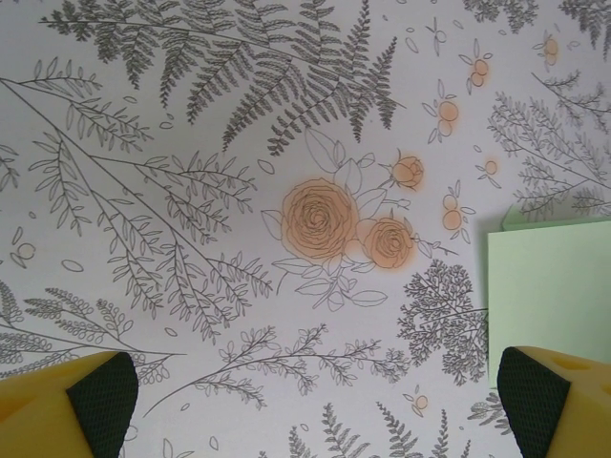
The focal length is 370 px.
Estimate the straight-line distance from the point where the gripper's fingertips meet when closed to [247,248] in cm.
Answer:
8.7

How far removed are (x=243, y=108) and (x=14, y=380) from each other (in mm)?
132

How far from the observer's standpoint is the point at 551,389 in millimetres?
74

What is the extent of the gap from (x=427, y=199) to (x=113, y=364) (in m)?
0.17

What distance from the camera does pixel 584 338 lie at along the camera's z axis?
0.24m

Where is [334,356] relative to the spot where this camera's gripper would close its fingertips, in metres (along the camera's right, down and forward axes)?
(0.011, 0.029, 0.092)

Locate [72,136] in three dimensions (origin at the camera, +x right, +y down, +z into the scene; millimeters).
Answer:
(-94, -37, 147)

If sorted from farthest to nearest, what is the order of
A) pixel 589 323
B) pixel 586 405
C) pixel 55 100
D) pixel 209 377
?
pixel 589 323 > pixel 209 377 > pixel 55 100 > pixel 586 405

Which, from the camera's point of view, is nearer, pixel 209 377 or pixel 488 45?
pixel 209 377

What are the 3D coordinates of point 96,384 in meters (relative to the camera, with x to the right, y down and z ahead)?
(-0.046, 0.033, 0.079)

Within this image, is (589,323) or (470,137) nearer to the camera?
(470,137)

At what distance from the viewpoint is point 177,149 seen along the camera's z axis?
0.16 meters

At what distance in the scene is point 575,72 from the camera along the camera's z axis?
243 millimetres

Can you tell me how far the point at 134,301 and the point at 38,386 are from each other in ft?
0.28

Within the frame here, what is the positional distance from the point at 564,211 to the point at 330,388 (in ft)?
0.62

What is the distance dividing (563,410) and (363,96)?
159mm

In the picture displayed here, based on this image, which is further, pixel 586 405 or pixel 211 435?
pixel 211 435

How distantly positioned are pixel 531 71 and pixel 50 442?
0.28 m

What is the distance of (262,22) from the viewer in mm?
173

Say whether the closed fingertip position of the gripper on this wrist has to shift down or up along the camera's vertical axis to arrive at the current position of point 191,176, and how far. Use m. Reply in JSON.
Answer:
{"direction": "up", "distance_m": 0.058}

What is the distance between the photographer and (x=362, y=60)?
0.19 m

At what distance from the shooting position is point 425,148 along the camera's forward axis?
0.667 feet

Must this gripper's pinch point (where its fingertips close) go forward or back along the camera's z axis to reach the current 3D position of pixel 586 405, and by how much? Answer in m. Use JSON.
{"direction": "back", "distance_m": 0.029}

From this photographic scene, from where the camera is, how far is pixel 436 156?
0.21 metres

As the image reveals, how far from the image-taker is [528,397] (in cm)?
8.2

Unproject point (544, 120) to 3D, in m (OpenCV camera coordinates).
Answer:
(0.150, -0.069, 0.234)

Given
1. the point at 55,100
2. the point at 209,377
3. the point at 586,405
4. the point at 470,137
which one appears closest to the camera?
the point at 586,405
